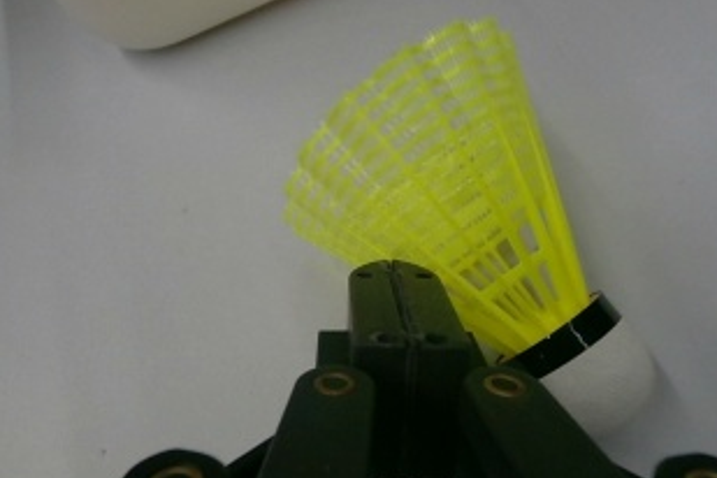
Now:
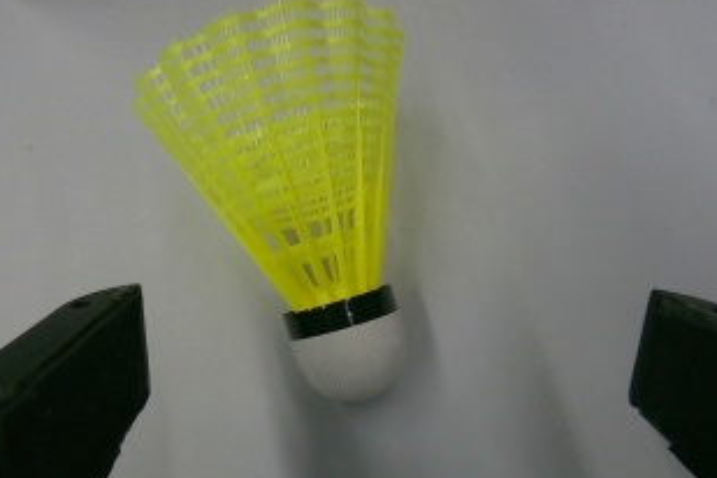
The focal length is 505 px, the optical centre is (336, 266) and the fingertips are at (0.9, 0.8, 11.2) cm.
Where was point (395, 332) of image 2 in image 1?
[634, 343]
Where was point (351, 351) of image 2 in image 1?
[607, 372]
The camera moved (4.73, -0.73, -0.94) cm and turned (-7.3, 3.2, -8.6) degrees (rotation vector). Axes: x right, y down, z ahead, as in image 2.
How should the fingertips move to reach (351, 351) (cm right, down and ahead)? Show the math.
In image 1: (607, 372)
Lens distortion: small
Corrected for the turn = (607, 372) rotated by (7.3, -3.2, 8.6) degrees = (553, 340)
Parallax in x = 553 - 351 = 202 px
Pixels from centre = 553 - 336 = 217 px
Depth = (focal length · move right - pixels from centre · move ahead) / parallax = (505 · 4.73 - 217 · (-0.94)) / 202 = (2388.65 - (-203.98)) / 202 = 2592.63 / 202 = 12.8 cm
Right of the camera = (x - centre x) · depth / focal length = (351 - 336) · 12.8 / 505 = 0.4 cm
Down from the camera = (y - centre y) · depth / focal length = (351 - 266) · 12.8 / 505 = 2.2 cm
From the fingertips = (right, down, depth) - fingertips = (0.4, 2.2, 12.8) - (0.9, 0.8, 11.2) = (-0.5, 1.4, 1.6) cm
Between the fingers? maybe
